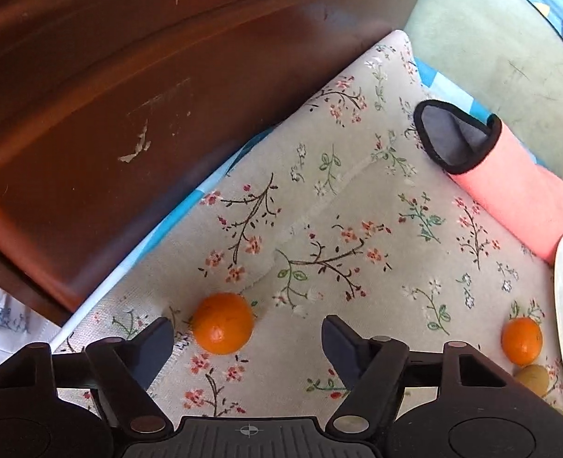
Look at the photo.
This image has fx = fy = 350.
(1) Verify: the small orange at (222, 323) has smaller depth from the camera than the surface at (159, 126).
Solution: no
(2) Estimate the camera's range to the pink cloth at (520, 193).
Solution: 0.246 meters
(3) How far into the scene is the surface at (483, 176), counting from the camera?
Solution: 0.237 meters
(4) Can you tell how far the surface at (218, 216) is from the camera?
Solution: 0.164 meters
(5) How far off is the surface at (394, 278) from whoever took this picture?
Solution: 0.206 meters
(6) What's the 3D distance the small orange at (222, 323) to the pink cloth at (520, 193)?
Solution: 0.262 meters
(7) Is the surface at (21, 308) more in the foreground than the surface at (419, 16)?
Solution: yes
